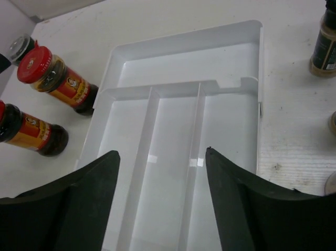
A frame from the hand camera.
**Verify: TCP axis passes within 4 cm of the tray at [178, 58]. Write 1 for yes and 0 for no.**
0

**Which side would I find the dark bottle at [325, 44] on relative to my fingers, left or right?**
Right.

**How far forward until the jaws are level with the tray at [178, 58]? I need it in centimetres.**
25.6 cm.

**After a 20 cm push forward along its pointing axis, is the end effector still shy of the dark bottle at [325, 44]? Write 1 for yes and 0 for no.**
0

